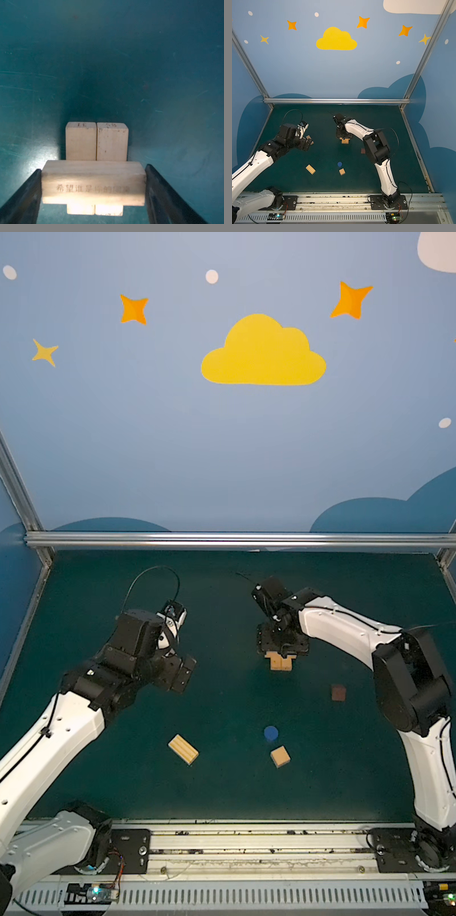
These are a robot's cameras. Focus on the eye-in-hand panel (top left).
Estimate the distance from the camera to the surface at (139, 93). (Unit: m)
0.113 metres.
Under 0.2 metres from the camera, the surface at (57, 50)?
Yes.
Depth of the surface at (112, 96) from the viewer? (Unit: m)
0.109 metres.
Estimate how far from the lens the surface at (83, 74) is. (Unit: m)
0.101 metres.
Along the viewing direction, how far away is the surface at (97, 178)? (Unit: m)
0.090 metres.
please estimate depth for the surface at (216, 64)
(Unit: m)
0.119 metres.
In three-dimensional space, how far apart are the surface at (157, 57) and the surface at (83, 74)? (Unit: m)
0.061 metres.
